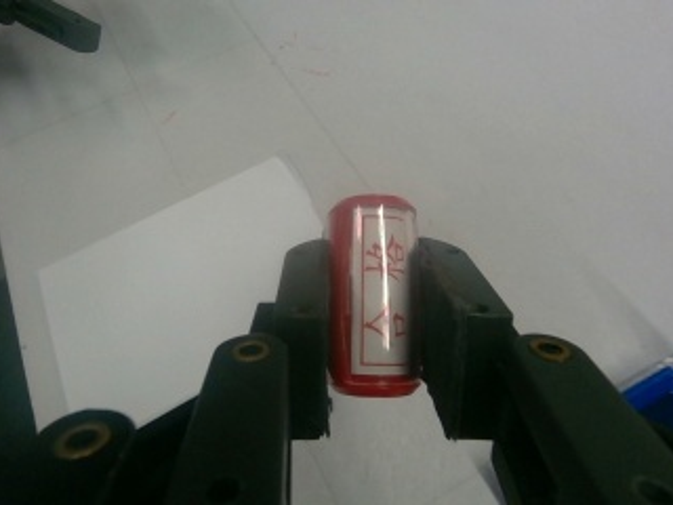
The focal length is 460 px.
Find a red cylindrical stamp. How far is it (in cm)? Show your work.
Pixel: (373, 371)
Endpoints: (371, 196), (374, 396)
Size in pixels = √((374 - 371)² + (396 - 196)²) = 200 px
Physical size ≈ 4.3 cm
Distance from the camera = focal length · physical size / size in pixels = 460 · 4.3 / 200 = 9.9 cm
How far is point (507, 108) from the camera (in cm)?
27.7
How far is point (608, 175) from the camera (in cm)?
24.8
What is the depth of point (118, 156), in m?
0.283
